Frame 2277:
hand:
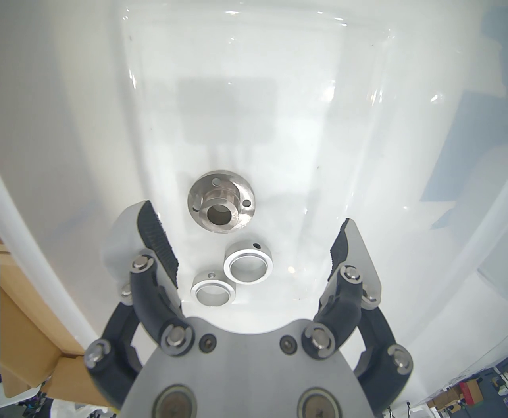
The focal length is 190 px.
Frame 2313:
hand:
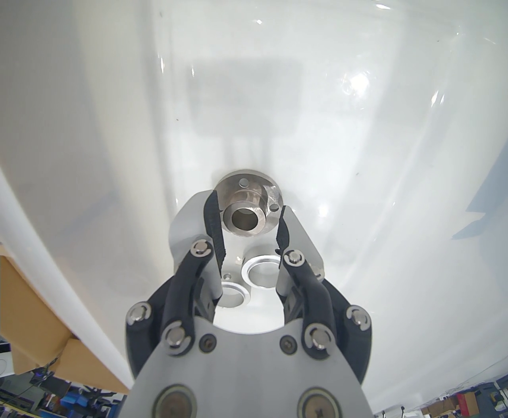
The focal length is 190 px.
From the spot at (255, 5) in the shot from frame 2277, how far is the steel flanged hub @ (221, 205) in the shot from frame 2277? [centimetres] 12.8 cm
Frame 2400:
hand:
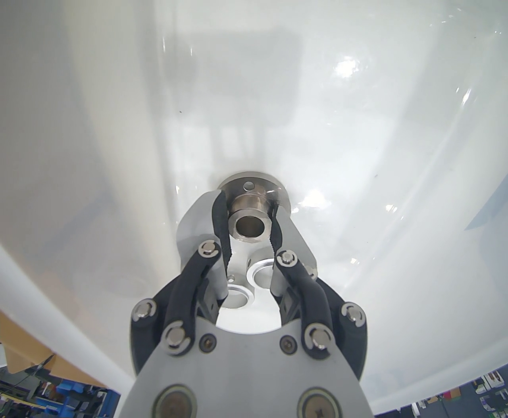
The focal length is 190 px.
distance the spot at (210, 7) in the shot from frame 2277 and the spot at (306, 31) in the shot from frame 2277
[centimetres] 6.0 cm
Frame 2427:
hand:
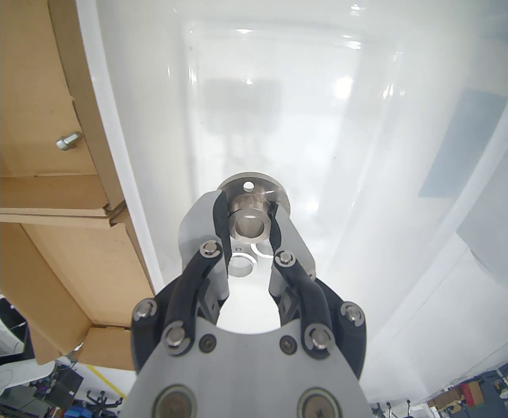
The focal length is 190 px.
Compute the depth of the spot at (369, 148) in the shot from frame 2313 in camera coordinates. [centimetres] 12.6 cm
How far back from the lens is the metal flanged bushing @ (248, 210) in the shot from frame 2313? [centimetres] 12.5 cm
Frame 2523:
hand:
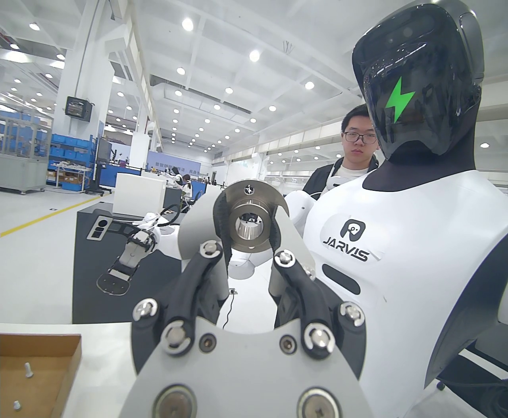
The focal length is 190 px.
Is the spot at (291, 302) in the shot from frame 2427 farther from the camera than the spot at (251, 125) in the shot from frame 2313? no
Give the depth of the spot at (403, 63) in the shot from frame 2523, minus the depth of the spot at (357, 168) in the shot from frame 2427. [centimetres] 5.1 cm
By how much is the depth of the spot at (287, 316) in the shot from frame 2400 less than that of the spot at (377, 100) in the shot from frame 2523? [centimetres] 21.1 cm
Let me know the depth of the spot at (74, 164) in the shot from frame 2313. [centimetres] 11.8 cm
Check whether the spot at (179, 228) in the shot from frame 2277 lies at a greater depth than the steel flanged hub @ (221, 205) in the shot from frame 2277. yes
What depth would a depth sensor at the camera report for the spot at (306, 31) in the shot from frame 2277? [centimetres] 11.1 cm
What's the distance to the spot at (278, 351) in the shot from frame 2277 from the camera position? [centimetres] 5.5 cm
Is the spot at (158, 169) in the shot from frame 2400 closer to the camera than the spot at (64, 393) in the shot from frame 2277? yes
